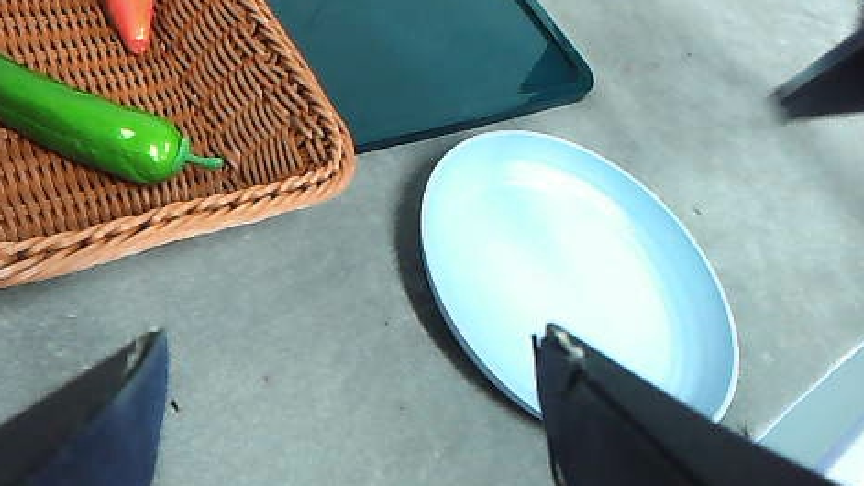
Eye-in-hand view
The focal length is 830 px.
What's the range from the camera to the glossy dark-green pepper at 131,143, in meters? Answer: 0.363 m
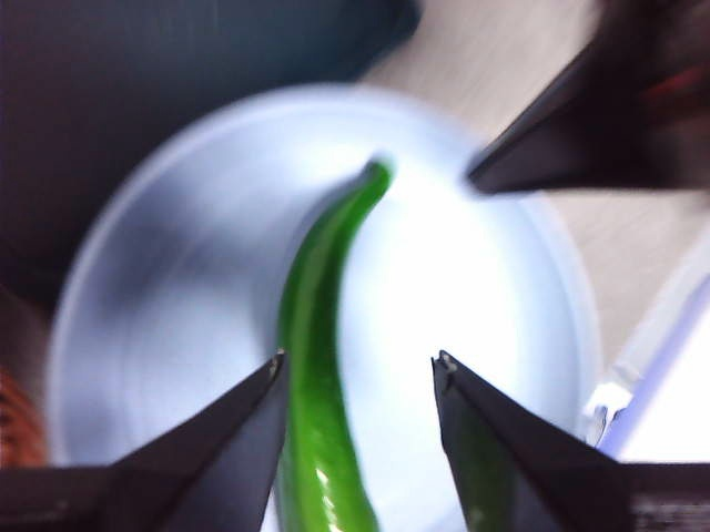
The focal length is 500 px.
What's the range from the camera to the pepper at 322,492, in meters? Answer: 0.199 m
